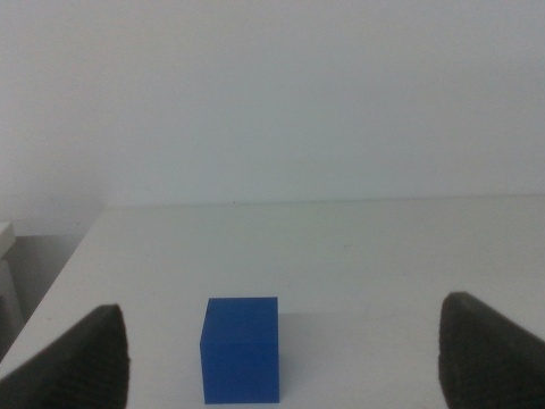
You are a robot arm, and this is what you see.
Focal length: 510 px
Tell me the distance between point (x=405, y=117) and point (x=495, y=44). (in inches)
4.8 in

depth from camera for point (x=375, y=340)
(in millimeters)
405 mm

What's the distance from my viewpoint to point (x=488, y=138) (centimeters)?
62.5 cm

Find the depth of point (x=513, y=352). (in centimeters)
8.8 cm

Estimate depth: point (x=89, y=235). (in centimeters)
58.9 cm

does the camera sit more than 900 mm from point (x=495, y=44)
no

